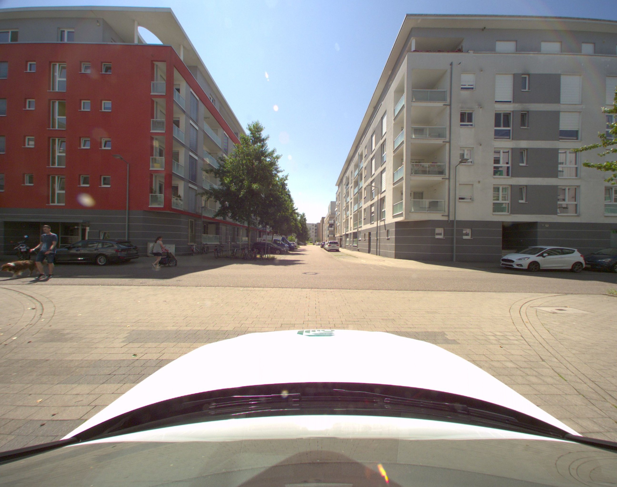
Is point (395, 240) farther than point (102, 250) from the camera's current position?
Yes

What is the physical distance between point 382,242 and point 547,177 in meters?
13.2

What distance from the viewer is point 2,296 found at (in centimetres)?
591

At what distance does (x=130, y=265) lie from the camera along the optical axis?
13.1 metres

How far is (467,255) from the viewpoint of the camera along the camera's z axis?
17.6 metres

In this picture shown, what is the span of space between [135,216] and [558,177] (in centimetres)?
3232

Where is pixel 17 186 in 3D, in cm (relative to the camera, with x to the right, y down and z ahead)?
(-2233, -418, 1744)

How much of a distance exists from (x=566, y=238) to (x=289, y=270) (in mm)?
21520

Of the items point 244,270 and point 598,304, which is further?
point 244,270

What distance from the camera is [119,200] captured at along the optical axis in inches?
689

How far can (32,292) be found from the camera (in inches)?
252

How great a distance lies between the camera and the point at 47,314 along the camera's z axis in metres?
4.56

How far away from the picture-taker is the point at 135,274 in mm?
9529

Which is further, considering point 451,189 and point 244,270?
point 451,189

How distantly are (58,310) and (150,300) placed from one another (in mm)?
1598

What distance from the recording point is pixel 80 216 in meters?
17.5

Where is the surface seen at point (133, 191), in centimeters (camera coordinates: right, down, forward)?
(-1363, -382, 1753)

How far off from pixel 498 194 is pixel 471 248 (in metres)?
4.78

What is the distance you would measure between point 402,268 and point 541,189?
46.0ft

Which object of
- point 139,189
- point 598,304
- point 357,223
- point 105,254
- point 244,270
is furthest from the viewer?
point 357,223

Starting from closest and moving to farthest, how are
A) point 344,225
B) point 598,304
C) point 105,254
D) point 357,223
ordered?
point 598,304 < point 105,254 < point 357,223 < point 344,225

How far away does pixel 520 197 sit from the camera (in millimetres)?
17641

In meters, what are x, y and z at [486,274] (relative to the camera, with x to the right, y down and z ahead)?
(8.65, 1.57, 11.51)
